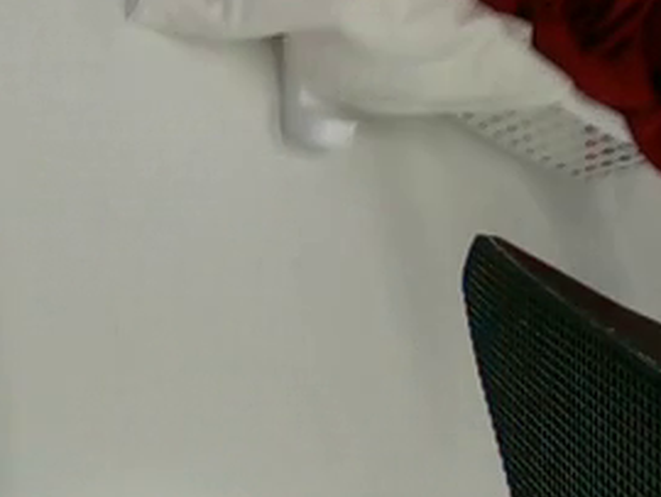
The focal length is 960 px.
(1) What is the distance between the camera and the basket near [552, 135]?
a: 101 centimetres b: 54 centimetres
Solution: b
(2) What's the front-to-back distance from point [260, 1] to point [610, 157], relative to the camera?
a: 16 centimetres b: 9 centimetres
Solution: b
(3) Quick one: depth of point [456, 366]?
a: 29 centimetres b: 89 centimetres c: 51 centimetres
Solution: c
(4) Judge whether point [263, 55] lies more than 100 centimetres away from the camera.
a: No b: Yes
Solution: a
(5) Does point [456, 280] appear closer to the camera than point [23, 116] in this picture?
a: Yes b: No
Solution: b
